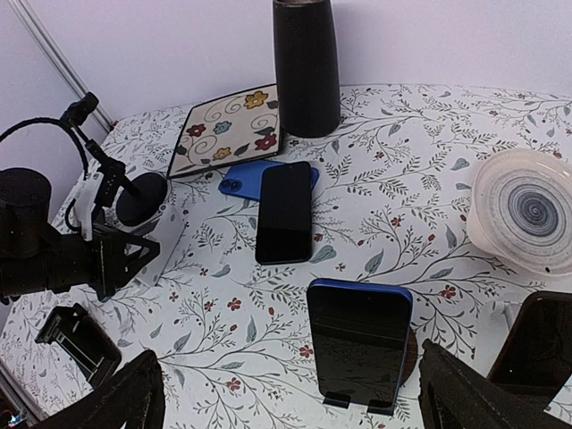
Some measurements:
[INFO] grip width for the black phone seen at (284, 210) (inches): 2.7
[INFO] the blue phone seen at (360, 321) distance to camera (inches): 7.5
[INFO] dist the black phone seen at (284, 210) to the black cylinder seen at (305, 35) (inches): 8.8
